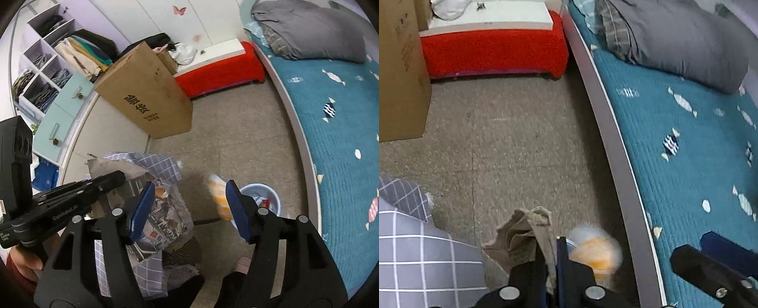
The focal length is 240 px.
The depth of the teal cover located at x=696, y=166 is 0.789 m.
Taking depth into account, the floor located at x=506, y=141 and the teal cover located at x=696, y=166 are 0.849 m apart.
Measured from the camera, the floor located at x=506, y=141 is 1.151 m away.
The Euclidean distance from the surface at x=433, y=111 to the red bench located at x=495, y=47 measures 0.472 m.
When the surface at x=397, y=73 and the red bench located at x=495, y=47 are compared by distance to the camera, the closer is the surface at x=397, y=73.
